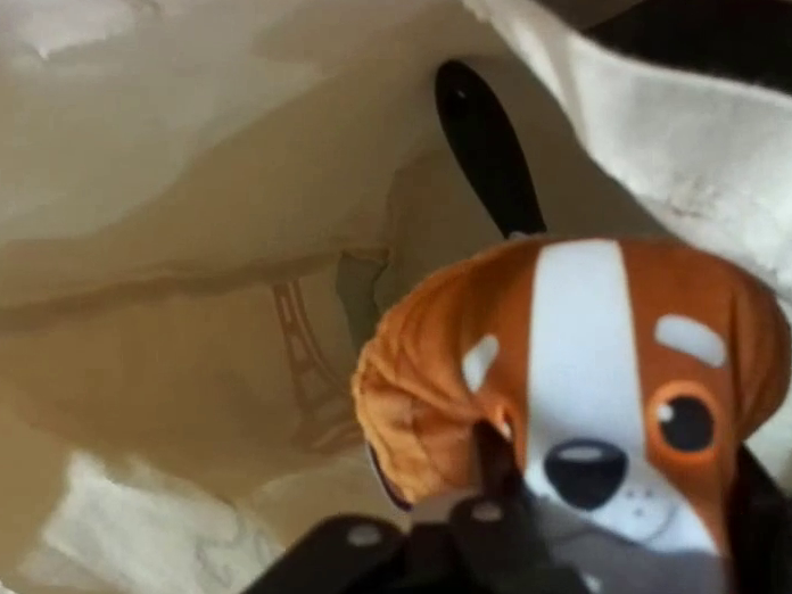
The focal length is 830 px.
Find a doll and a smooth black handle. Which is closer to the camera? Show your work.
Doll: pixel (586, 363), depth ≈ 14.6 cm
Smooth black handle: pixel (488, 153), depth ≈ 34.8 cm
Compare the depths: 14.6 < 34.8
Answer: doll
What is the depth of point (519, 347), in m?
0.150
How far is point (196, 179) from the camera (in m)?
0.260
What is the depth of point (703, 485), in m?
0.137
